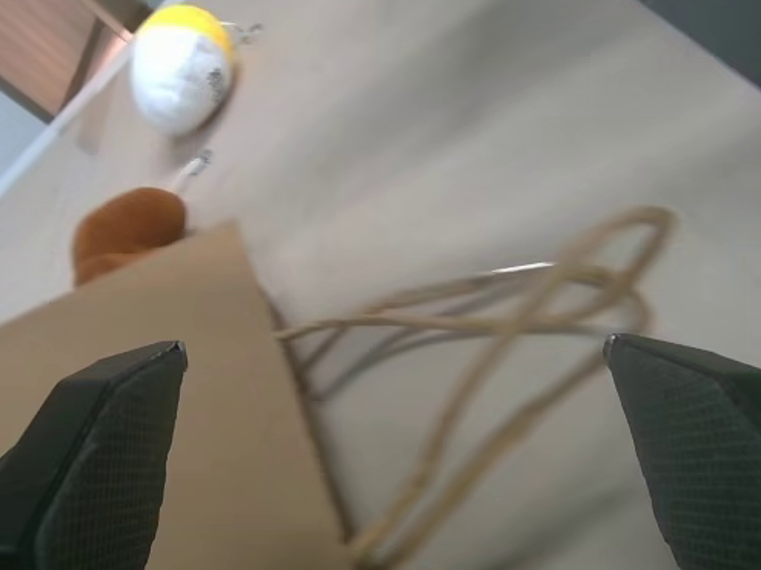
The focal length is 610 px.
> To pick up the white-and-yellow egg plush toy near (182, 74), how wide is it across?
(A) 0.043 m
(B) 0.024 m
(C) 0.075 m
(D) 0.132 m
C
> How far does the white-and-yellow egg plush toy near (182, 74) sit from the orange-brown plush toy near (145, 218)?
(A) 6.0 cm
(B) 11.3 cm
B
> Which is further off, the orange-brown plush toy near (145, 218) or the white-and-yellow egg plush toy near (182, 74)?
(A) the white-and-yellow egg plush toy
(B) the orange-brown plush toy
A
